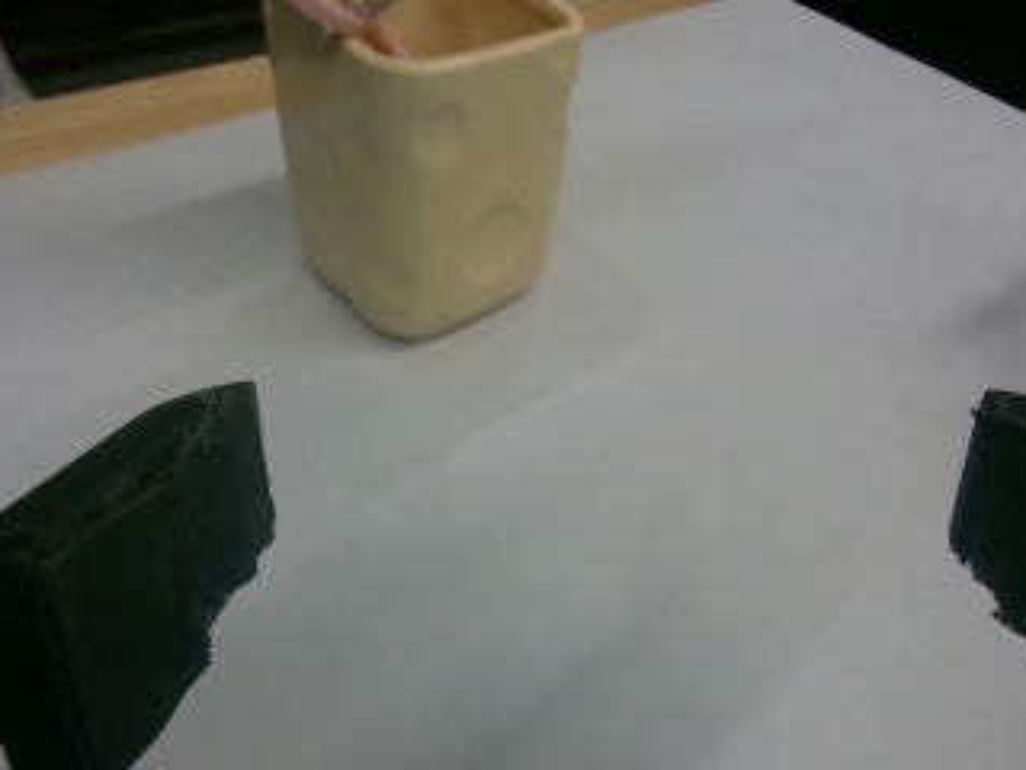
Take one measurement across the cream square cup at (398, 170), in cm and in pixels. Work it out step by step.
Actual size ≈ 9.7 cm
Opposite edges: (286, 170), (562, 170)
Size in the image = 562 - 286 = 276 px
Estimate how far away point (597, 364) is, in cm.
27.5
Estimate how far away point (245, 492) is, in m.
0.079
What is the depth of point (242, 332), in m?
0.261
